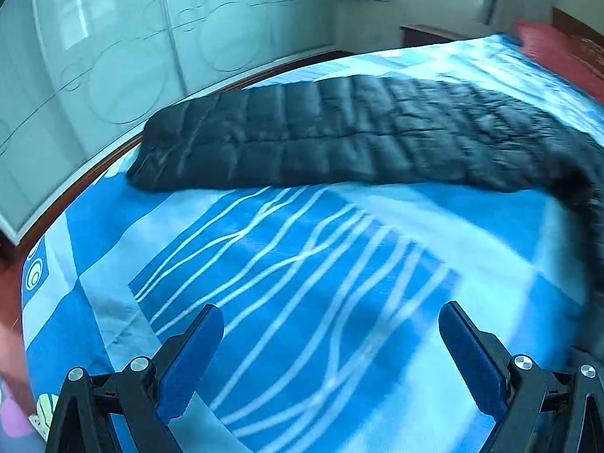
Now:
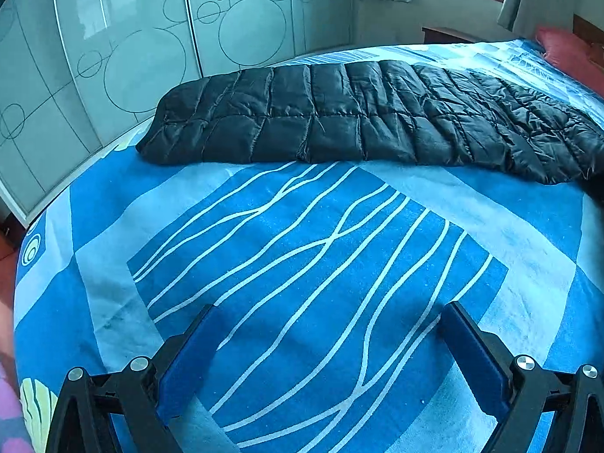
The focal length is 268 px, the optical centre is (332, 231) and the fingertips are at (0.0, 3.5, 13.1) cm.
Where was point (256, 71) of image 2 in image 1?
[233, 94]
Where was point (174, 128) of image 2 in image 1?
[160, 154]
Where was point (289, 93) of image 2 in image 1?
[264, 116]
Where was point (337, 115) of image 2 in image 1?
[308, 138]
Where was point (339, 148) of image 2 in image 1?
[309, 172]
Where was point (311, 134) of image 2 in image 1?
[285, 159]
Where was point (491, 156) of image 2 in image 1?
[449, 171]
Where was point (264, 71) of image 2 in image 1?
[240, 94]
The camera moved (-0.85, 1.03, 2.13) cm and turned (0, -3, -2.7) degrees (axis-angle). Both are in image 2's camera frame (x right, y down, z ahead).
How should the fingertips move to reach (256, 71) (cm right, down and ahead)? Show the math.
Same point in image 1: (233, 94)
Lens distortion: too large to triangulate
Estimated depth ≈ 23.1 cm
Right of the camera ≈ -7.8 cm
Down from the camera ≈ -16.3 cm
Offset = (right, down, depth) − fingertips = (-7.8, -16.3, 23.1) − (0.0, 3.5, 13.1) = (-7.8, -19.8, 10.0) cm
Would the fingertips close on that exact spot? no
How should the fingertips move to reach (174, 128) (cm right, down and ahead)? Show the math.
Same point in image 1: (160, 154)
Lens distortion: too large to triangulate
Estimated depth ≈ 18.3 cm
Right of the camera ≈ -13.2 cm
Down from the camera ≈ -8.6 cm
Offset = (right, down, depth) − fingertips = (-13.2, -8.6, 18.3) − (0.0, 3.5, 13.1) = (-13.2, -12.1, 5.2) cm
Would the fingertips close on that exact spot? no
